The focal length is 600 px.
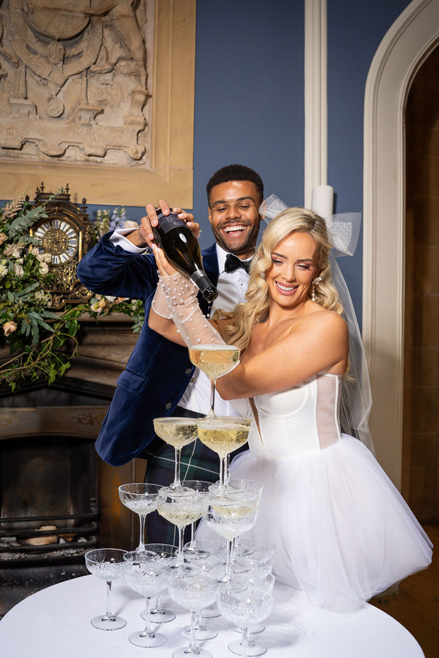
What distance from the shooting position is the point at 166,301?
4.54 ft

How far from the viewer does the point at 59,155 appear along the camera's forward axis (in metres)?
3.21

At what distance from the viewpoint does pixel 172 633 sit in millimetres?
1176

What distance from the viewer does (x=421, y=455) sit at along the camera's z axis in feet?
16.4

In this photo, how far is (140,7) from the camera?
131 inches

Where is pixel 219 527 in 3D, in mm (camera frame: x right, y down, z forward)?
(1, 382, 1144)

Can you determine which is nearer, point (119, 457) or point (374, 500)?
point (374, 500)

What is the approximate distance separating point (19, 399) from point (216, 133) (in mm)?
1828

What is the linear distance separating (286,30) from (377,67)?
0.58 metres

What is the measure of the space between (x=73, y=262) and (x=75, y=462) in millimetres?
1127

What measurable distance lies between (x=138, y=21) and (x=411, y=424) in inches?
144

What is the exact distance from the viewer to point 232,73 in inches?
134

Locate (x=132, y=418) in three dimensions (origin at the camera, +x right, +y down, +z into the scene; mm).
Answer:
(-266, 274, 1824)

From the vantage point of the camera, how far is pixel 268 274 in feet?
5.76

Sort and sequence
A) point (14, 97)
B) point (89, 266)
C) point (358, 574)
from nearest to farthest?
point (358, 574)
point (89, 266)
point (14, 97)

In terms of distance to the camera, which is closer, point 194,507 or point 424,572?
point 194,507

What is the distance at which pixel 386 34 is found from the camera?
3510mm

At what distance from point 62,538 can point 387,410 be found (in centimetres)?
199

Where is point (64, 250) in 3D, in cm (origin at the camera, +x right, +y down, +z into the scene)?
(-79, -40, 305)

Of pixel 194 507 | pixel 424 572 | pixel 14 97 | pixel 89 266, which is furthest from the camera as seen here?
pixel 424 572

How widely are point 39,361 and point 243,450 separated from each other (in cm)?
144

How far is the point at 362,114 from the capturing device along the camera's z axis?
355cm
